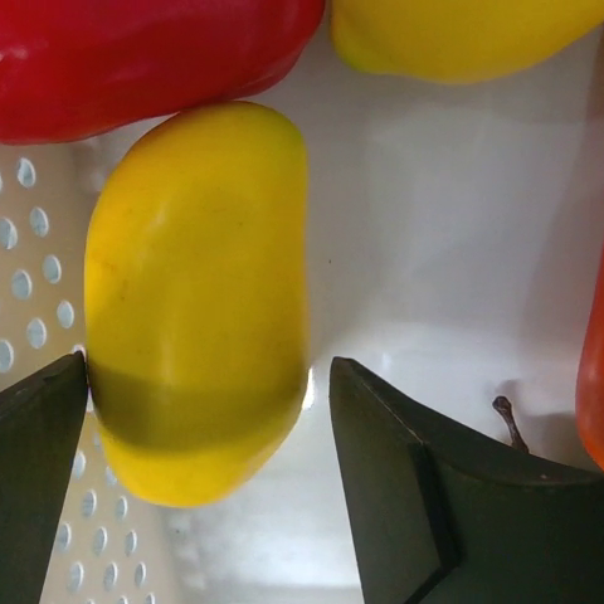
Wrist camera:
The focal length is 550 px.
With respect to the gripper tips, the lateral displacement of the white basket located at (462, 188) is 3 inches to the right.
